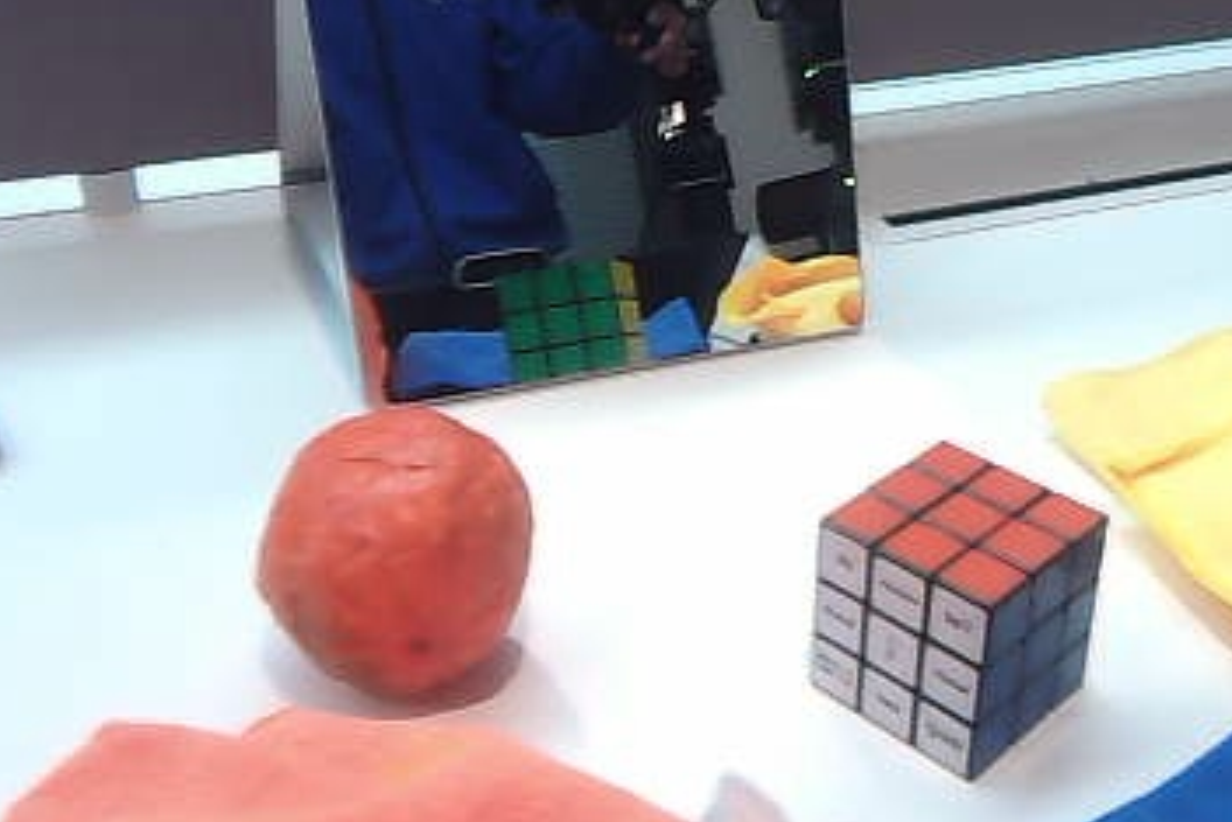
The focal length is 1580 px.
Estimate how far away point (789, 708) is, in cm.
43.9
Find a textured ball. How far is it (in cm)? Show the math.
Pixel: (393, 554)
Opposite edges: (334, 676), (461, 423)
Span in the image = √((461 - 334)² + (676 - 423)²) = 283 px
Real span ≈ 7.3 cm
Distance = focal length · real span / span in the image = 1580 · 7.3 / 283 = 40.8 cm
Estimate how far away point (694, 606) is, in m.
0.475
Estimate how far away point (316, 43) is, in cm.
53.2
